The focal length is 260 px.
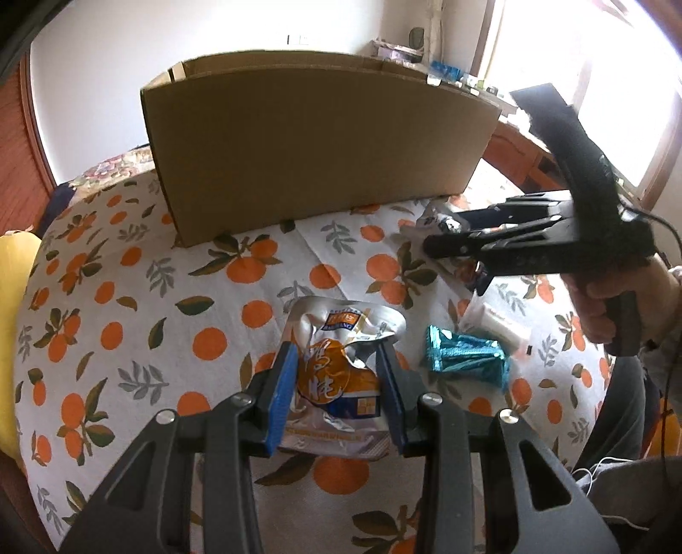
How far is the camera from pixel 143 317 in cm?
13.4

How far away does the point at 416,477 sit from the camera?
10.4 centimetres

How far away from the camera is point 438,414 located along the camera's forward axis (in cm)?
6.9

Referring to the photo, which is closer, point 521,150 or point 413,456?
point 413,456

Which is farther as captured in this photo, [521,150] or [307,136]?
[521,150]

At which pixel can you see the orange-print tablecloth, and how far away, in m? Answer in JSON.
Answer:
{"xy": [128, 298], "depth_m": 0.138}

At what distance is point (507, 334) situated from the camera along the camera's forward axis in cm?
14.8

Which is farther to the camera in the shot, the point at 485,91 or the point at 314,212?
the point at 485,91

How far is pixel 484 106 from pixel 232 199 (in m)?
0.232

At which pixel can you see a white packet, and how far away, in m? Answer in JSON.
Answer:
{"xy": [495, 328], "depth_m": 0.150}

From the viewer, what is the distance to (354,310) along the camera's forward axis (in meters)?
0.133

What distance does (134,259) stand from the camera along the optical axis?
0.519 feet

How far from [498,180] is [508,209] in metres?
0.221

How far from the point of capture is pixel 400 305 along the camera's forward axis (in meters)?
0.170

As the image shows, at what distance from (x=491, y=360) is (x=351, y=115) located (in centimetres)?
17.4

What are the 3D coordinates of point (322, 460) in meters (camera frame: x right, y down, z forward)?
(-0.008, 0.087, 0.106)

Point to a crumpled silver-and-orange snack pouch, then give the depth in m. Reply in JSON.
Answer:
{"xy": [337, 324], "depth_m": 0.127}

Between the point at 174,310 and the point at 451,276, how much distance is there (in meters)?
0.202

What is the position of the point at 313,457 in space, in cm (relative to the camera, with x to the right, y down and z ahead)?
(-1.2, 8.5, 10.7)

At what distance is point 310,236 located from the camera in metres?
0.197

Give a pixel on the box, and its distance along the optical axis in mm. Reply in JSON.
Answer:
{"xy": [316, 149], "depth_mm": 158}

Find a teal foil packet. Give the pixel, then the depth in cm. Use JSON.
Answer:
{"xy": [465, 358], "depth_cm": 13.5}
